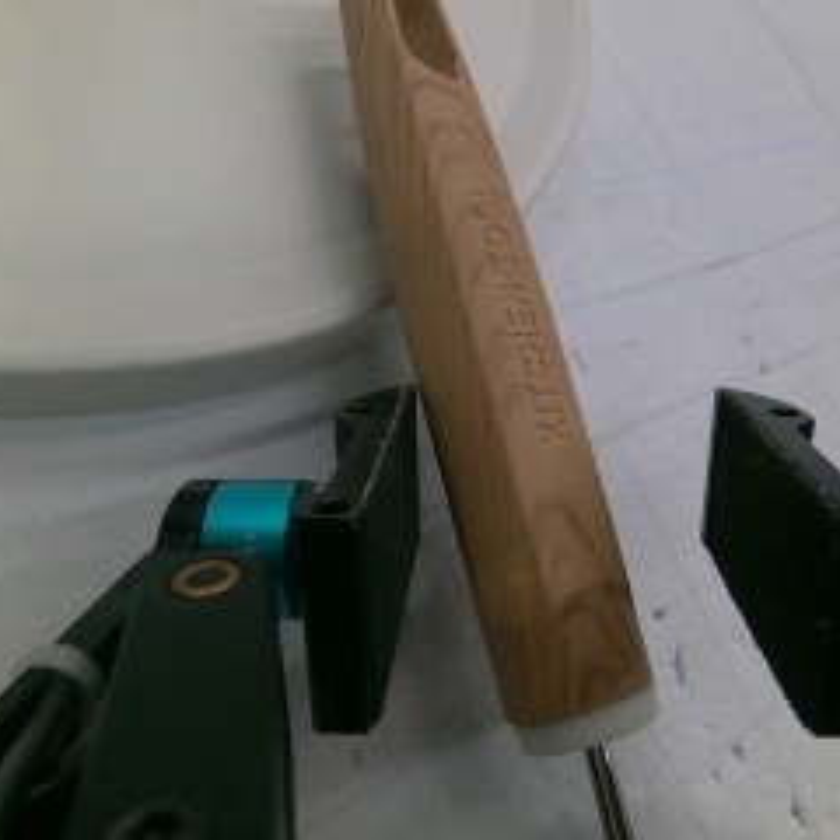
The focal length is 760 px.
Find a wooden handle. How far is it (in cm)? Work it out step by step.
Position in the image: (523, 481)
Opposite edges: (416, 372), (555, 334)
Apparent size = √((555 - 416)² + (372 - 334)²) = 144 px
Real size ≈ 1.7 cm
Depth = focal length · real size / apparent size = 760 · 1.7 / 144 = 9.0 cm
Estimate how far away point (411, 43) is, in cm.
9.8
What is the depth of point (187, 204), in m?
0.109
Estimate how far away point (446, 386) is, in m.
0.090
